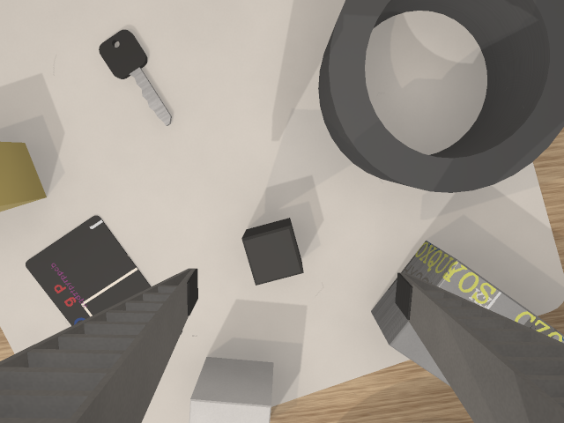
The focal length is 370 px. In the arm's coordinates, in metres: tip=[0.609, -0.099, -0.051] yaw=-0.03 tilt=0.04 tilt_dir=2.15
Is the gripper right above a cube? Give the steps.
Cube: pixel (272, 251)
Spot straight below the gripper: (294, 258)
Gap right in the image ≈ -0.012 m
Gap up in the image ≈ 0.004 m
Image right, in the arm's axes = (cos(yaw), sin(yaw)) = (cos(-0.03), sin(-0.03)) = (1.000, -0.030)
Image up, in the arm's axes = (-sin(yaw), cos(yaw)) = (0.030, 1.000)
Move = gap right × image right + gap up × image up = -0.012 × (1.000, -0.030) + 0.004 × (0.030, 1.000) = (-0.012, 0.004) m
Goal = tip + move = (0.609, -0.099) + (-0.012, 0.004) = (0.597, -0.095) m
Distance to move = √((-0.012)² + 0.004²) = 0.013 m
Lined up (within 0.02 m)? 0.013 < 0.02, so yes
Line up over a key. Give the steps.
Key: pixel (132, 65)
Spot straight below the gripper: (294, 258)
Gap right in the image ≈ -0.088 m
Gap up in the image ≈ 0.097 m
Image right, in the arm's axes = (cos(yaw), sin(yaw)) = (cos(-0.03), sin(-0.03)) = (1.000, -0.030)
Image up, in the arm's axes = (-sin(yaw), cos(yaw)) = (0.030, 1.000)
Move = gap right × image right + gap up × image up = -0.088 × (1.000, -0.030) + 0.097 × (0.030, 1.000) = (-0.085, 0.100) m
Goal = tip + move = (0.609, -0.099) + (-0.085, 0.100) = (0.524, 0.001) m
Distance to move = √((-0.085)² + 0.100²) = 0.131 m
Already lined up (within 0.02 m)? 0.131 ≥ 0.02, so no
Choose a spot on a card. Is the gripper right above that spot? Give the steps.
Card: pixel (86, 271)
Spot straight below the gripper: (294, 258)
Gap right in the image ≈ -0.121 m
Gap up in the image ≈ -0.018 m
Image right, in the arm's axes = (cos(yaw), sin(yaw)) = (cos(-0.03), sin(-0.03)) = (1.000, -0.030)
Image up, in the arm's axes = (-sin(yaw), cos(yaw)) = (0.030, 1.000)
Move = gap right × image right + gap up × image up = -0.121 × (1.000, -0.030) + (-0.018) × (0.030, 1.000) = (-0.122, -0.014) m
Goal = tip + move = (0.609, -0.099) + (-0.122, -0.014) = (0.487, -0.113) m
Distance to move = √((-0.122)² + (-0.014)²) = 0.123 m
Lined up (within 0.02 m)? 0.123 ≥ 0.02, so no
